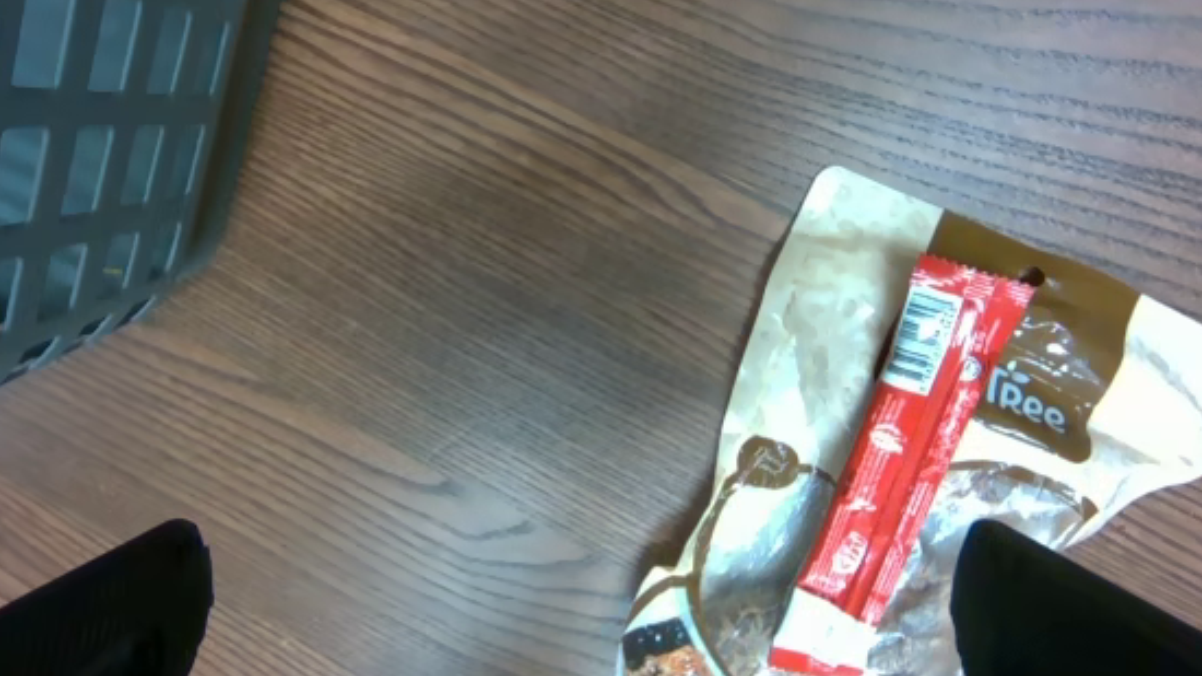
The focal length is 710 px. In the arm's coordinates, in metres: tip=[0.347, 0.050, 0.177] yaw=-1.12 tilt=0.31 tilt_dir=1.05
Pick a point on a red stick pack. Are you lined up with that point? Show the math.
Red stick pack: at (962, 316)
Spot straight below the gripper: (653, 305)
Error right in the picture ~ 0.096 m
Error up in the picture ~ 0.009 m
Picture right, in the arm's axes = (cos(yaw), sin(yaw)) = (cos(-1.12), sin(-1.12)) = (0.436, -0.900)
Picture up, in the arm's axes = (-sin(yaw), cos(yaw)) = (0.900, 0.436)
Move = error right * picture right + error up * picture up = 0.096 * (0.436, -0.900) + 0.009 * (0.900, 0.436) = (0.050, -0.082) m
Target = tip + move = (0.347, 0.050) + (0.050, -0.082) = (0.397, -0.032) m
Distance to move = sqrt(0.050**2 + (-0.082)**2) = 0.096 m
Lined up (within 0.02 m)? 0.096 >= 0.02, so no
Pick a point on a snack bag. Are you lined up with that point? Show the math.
Snack bag: at (1093, 429)
Spot straight below the gripper: (653, 305)
Error right in the picture ~ 0.145 m
Error up in the picture ~ -0.029 m
Picture right, in the arm's axes = (cos(yaw), sin(yaw)) = (cos(-1.12), sin(-1.12)) = (0.436, -0.900)
Picture up, in the arm's axes = (-sin(yaw), cos(yaw)) = (0.900, 0.436)
Move = error right * picture right + error up * picture up = 0.145 * (0.436, -0.900) + (-0.029) * (0.900, 0.436) = (0.037, -0.143) m
Target = tip + move = (0.347, 0.050) + (0.037, -0.143) = (0.384, -0.093) m
Distance to move = sqrt(0.037**2 + (-0.143)**2) = 0.148 m
Lined up (within 0.02 m)? 0.148 >= 0.02, so no
